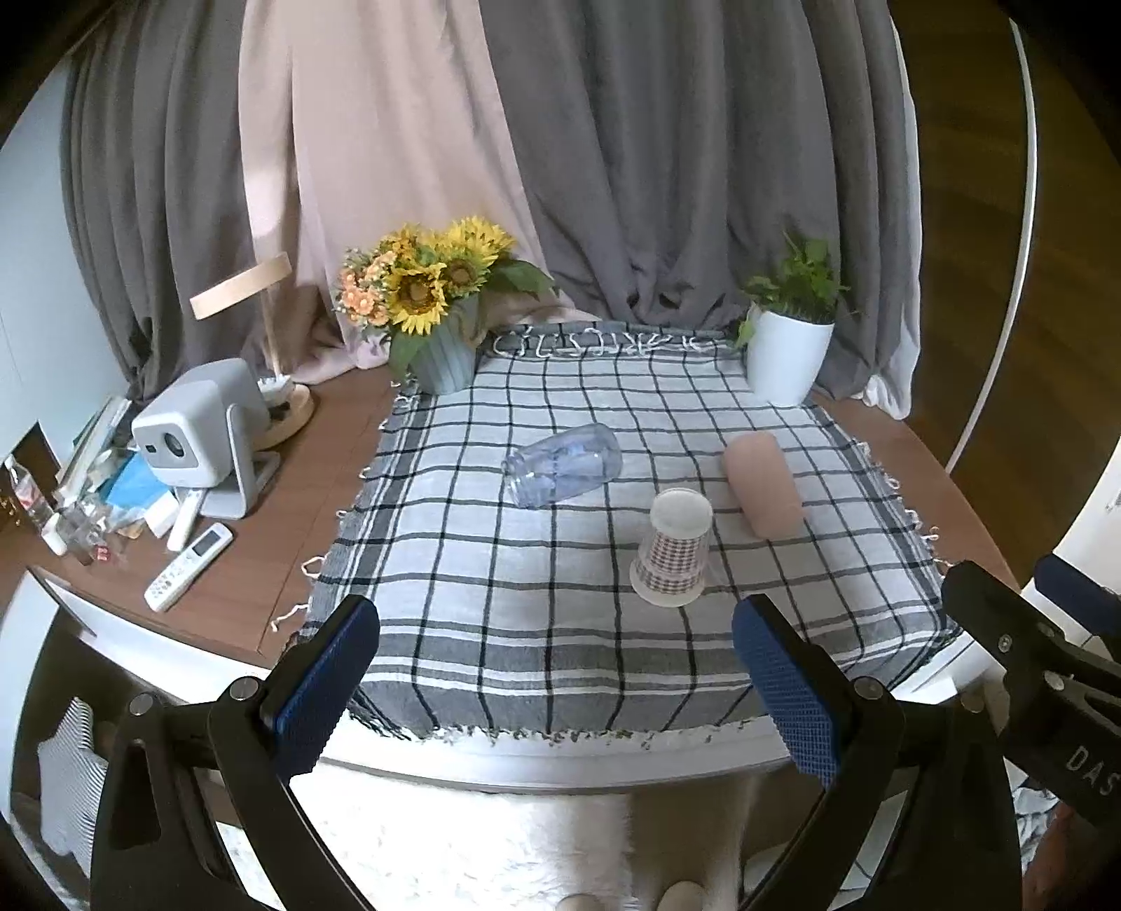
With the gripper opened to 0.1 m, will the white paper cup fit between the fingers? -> yes
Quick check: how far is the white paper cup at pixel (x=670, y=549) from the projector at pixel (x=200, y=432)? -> approximately 0.511 m
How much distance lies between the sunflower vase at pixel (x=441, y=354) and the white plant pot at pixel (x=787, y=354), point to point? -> approximately 0.512 m
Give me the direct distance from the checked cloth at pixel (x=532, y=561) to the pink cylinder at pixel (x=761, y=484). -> approximately 0.244 m
